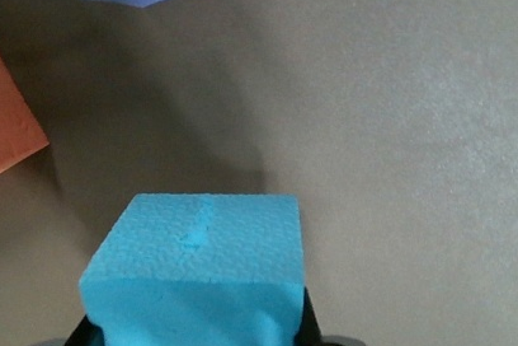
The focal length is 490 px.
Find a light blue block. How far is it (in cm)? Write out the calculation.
Location: (192, 286)
Endpoints: (86, 314), (301, 314)
Apparent size = 301 - 86 = 215 px
Actual size ≈ 5.5 cm
Distance from the camera = focal length × actual size / apparent size = 490 × 5.5 / 215 = 12.5 cm
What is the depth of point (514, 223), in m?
0.192
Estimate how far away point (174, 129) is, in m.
0.201
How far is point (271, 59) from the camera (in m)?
0.191
